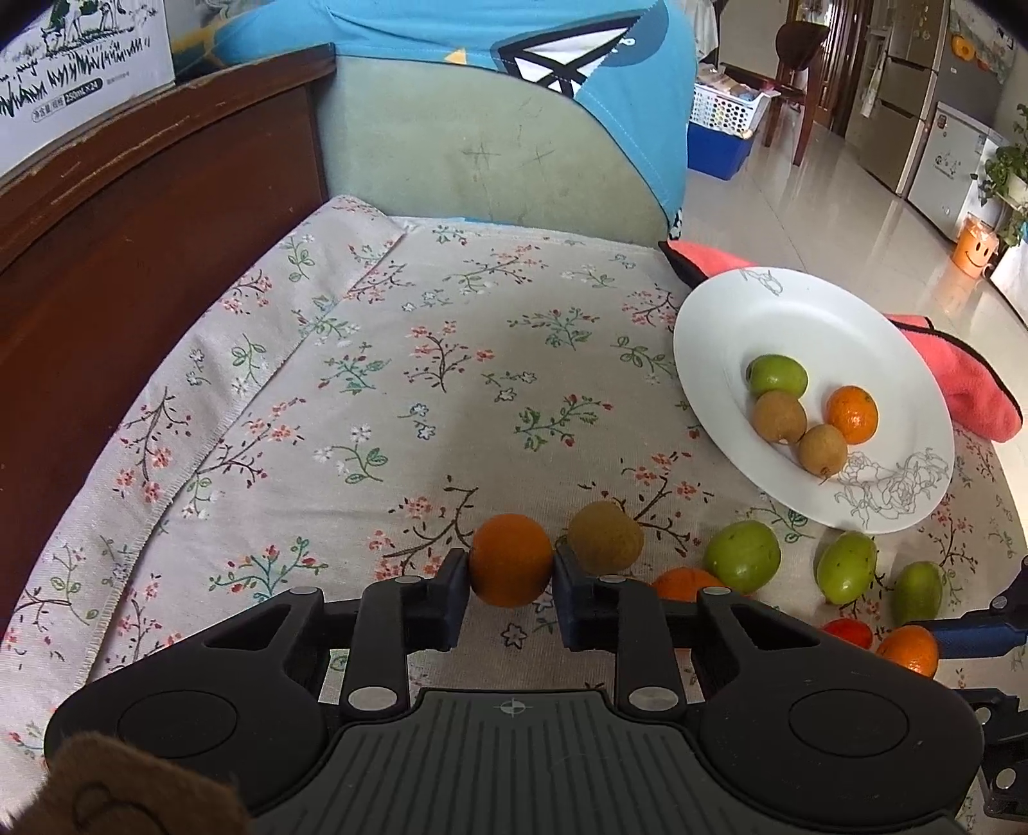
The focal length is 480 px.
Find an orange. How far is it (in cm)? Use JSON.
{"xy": [512, 552], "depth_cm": 13.9}
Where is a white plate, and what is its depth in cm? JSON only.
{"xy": [744, 314], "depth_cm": 28.3}
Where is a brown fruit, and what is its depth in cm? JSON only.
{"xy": [779, 419], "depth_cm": 21.4}
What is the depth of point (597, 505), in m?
0.19
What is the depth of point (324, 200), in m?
0.38
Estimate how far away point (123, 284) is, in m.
0.18
